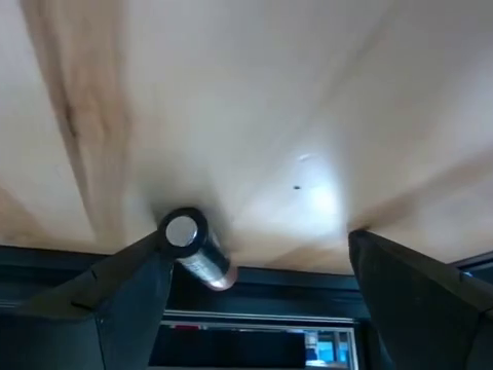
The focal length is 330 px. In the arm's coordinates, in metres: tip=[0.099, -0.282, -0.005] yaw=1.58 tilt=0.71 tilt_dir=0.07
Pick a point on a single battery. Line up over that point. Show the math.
Single battery: at (195, 247)
Spot straight below the gripper: (262, 224)
Gap right in the picture ≈ -0.021 m
Gap up in the picture ≈ 0.014 m (measured parallel to the ground, though from here the point appears below the landing spot)
Picture right, in the arm's axes = (cos(yaw), sin(yaw)) = (cos(1.58), sin(1.58)) = (-0.009, 1.000)
Picture up, in the arm's axes = (-sin(yaw), cos(yaw)) = (-1.000, -0.009)
Move = gap right * picture right + gap up * picture up = -0.021 * (-0.009, 1.000) + 0.014 * (-1.000, -0.009) = (-0.014, -0.021) m
Goal = tip + move = (0.099, -0.282) + (-0.014, -0.021) = (0.085, -0.303) m
Distance to move = sqrt((-0.014)^2 + (-0.021)^2) = 0.025 m
Lined up before the move (within 0.02 m)? 0.025 >= 0.02, so no
